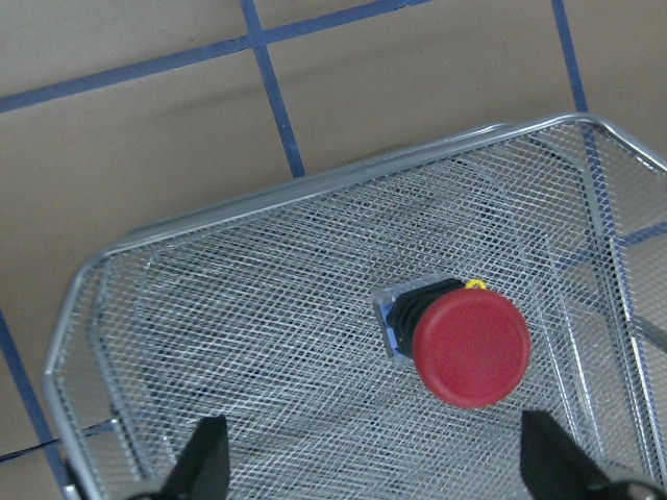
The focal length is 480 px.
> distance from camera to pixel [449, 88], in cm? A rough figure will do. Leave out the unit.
37
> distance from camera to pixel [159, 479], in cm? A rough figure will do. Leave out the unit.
29
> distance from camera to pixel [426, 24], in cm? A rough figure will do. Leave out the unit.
37
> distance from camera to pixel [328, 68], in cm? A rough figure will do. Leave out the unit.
36
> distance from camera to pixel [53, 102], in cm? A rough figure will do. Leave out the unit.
33
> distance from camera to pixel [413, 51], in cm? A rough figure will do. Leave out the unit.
37
